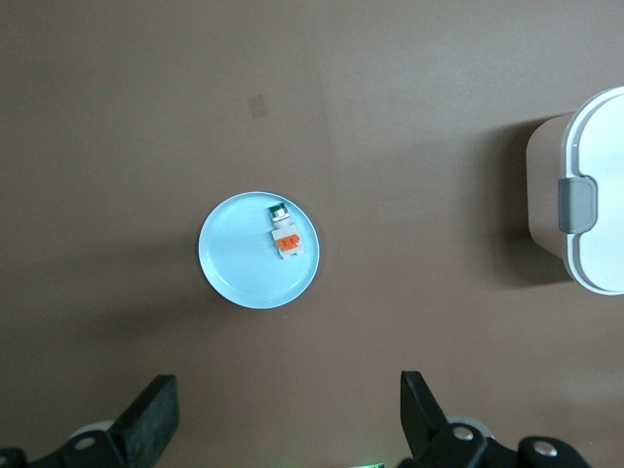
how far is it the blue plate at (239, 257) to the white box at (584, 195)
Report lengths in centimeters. Best guess: 46.0cm.
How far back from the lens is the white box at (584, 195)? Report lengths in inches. Approximately 16.4in.
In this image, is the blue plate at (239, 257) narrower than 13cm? no
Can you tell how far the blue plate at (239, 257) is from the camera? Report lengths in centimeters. I'd say 59.0cm.
